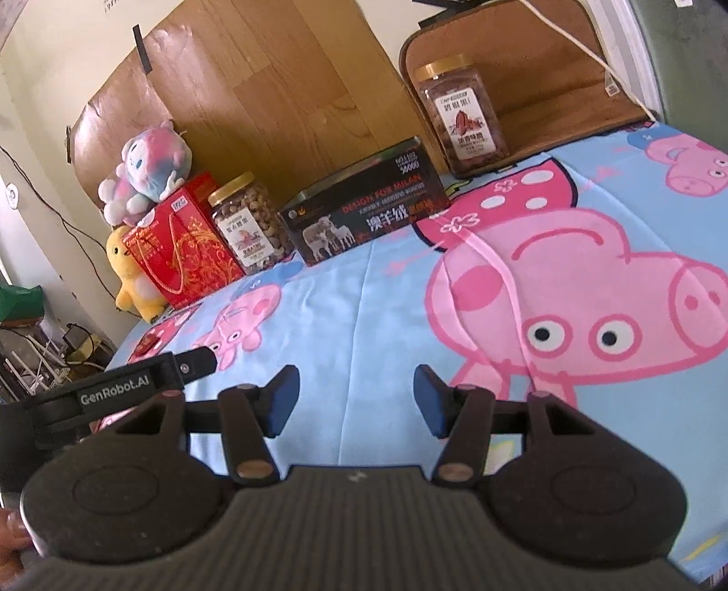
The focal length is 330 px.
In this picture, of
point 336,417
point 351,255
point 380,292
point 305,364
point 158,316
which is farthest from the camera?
point 158,316

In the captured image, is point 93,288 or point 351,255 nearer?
point 351,255

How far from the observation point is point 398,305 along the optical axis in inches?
10.68

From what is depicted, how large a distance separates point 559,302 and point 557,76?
1.543ft

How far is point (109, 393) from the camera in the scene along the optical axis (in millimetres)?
107

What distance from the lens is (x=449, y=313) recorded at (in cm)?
23.2

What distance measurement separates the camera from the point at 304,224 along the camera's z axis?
40.6 cm

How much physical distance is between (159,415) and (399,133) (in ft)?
1.83

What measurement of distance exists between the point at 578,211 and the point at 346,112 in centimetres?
41.7

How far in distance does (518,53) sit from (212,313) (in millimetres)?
640

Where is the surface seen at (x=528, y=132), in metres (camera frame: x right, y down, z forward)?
(0.270, -0.245, 0.433)

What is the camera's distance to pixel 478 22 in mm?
379

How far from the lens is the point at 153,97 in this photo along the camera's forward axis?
507mm

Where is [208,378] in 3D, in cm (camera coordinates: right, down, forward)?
(-15.4, 9.2, 32.7)

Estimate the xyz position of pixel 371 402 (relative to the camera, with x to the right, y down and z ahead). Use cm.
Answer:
(1.1, 7.1, 20.9)

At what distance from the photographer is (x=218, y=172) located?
596mm

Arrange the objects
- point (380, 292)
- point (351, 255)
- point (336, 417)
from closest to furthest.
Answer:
point (336, 417), point (380, 292), point (351, 255)

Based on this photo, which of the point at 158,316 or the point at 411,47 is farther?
the point at 158,316

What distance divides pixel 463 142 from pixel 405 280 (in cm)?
25.4

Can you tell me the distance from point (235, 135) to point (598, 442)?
65.0cm

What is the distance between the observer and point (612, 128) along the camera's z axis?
1.064ft

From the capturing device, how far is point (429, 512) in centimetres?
4.5
